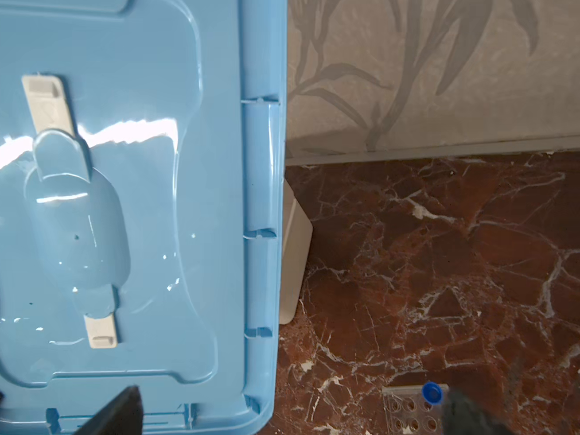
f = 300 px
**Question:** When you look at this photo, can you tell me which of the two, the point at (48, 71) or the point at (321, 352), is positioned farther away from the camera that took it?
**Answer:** the point at (321, 352)

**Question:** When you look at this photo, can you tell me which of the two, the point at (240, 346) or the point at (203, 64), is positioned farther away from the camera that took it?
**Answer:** the point at (240, 346)

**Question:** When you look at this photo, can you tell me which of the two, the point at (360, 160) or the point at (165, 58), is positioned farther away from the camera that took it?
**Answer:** the point at (360, 160)

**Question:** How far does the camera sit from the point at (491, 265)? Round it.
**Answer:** 40cm

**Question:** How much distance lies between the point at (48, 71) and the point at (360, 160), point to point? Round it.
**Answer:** 52cm

